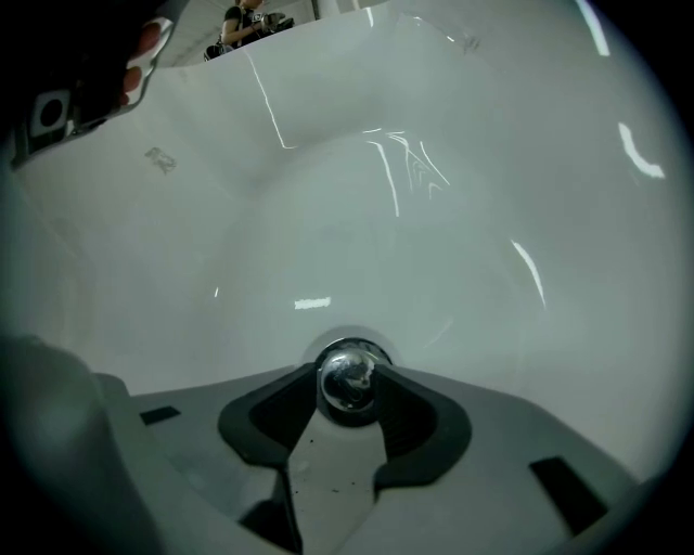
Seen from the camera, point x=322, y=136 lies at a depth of 395 millimetres.
